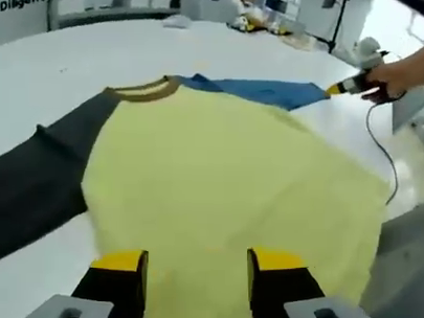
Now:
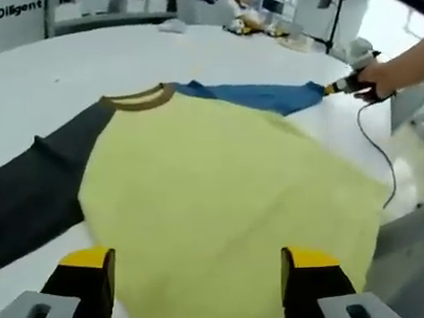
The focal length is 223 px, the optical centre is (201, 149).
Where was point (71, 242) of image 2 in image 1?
[74, 232]
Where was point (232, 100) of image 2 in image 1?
[238, 94]
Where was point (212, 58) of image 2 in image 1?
[216, 53]
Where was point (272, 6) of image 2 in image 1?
[276, 5]
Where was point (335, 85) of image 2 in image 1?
[341, 84]
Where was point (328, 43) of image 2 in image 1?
[330, 43]
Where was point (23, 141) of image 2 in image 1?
[26, 131]
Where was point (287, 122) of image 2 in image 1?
[292, 117]
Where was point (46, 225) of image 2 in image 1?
[48, 215]
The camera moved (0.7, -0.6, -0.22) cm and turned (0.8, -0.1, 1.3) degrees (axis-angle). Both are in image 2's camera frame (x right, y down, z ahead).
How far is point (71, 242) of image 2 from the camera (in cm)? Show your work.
Match in image 1: (74, 232)
Lens distortion: too large to triangulate
Depth ≈ 15.8 cm
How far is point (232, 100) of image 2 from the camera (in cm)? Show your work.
Match in image 1: (238, 94)
Lens distortion: small
With the camera's turn undone = (238, 94) rotated by (-0.8, 0.1, -1.3) degrees = (237, 96)
Shift in x = 237 − 232 = 5 px, too small to triangulate
Depth ≈ 40.8 cm
